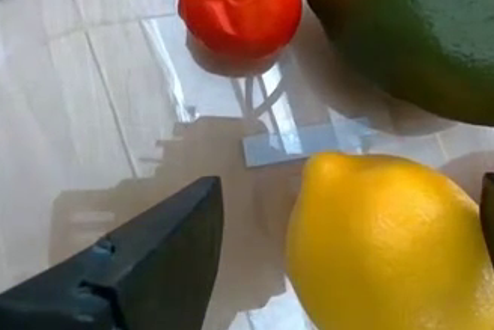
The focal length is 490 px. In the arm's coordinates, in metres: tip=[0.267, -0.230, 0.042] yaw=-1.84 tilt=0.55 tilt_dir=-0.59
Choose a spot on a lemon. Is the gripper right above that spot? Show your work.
Lemon: pixel (399, 265)
Going straight down, the gripper lands at: (345, 207)
Error right in the picture ≈ 0.008 m
Error up in the picture ≈ -0.011 m
Picture right, in the arm's axes = (cos(yaw), sin(yaw)) = (cos(-1.84), sin(-1.84)) = (-0.266, -0.964)
Picture up, in the arm's axes = (-sin(yaw), cos(yaw)) = (0.964, -0.266)
Move = error right × picture right + error up × picture up = 0.008 × (-0.266, -0.964) + (-0.011) × (0.964, -0.266) = (-0.013, -0.005) m
New position = tip + move = (0.267, -0.230) + (-0.013, -0.005) = (0.254, -0.235) m
Length of the move = √((-0.013)² + (-0.005)²) = 0.014 m
Lined up (within 0.02 m)? 0.014 < 0.02, so yes
